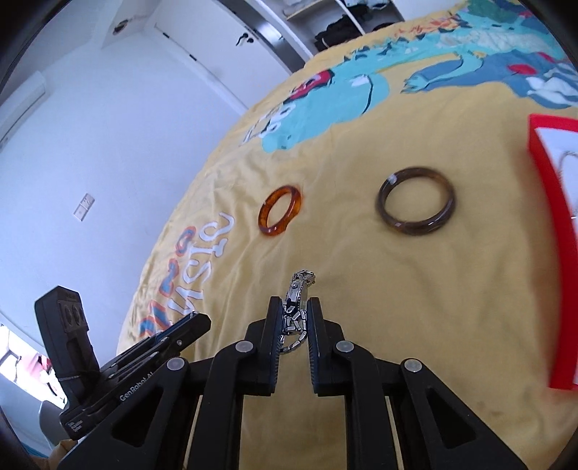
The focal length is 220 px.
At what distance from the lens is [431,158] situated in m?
0.178

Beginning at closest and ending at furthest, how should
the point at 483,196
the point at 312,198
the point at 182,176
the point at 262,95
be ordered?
the point at 483,196
the point at 312,198
the point at 182,176
the point at 262,95

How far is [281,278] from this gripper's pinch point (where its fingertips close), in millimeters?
102

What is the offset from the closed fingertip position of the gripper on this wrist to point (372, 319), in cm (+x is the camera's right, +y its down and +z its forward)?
(5.6, 1.7, 2.0)

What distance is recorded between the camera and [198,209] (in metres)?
0.517

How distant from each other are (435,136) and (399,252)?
14.3 centimetres

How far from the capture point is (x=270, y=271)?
0.245m

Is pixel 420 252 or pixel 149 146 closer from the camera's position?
pixel 420 252

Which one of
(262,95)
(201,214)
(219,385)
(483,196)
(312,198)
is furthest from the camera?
(262,95)

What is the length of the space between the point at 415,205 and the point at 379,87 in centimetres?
28.9

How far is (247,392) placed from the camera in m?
0.061

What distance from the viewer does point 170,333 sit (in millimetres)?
160

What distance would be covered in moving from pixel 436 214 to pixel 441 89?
22.1 cm

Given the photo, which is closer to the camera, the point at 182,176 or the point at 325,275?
the point at 325,275

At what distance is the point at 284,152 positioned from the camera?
0.379 meters

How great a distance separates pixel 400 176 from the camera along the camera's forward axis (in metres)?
0.192

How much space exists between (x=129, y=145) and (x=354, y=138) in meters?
1.741

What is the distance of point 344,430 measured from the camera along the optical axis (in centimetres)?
11.2

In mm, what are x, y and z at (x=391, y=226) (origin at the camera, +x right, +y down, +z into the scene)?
(84, -18, 178)

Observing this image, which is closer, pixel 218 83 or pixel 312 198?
pixel 312 198

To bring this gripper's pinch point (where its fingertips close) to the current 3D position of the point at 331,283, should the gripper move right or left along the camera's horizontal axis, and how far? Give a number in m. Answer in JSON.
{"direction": "right", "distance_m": 0.031}

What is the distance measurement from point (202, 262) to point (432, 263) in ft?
1.089

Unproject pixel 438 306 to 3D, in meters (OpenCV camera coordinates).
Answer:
(0.097, 0.040, 0.123)

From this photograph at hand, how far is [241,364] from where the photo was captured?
0.222ft

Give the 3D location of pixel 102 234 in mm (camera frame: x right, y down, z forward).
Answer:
(-1248, -81, 1055)

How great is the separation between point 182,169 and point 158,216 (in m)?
0.459

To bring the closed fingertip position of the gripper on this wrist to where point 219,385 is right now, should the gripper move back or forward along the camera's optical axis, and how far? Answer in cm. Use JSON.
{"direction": "back", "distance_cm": 7.5}
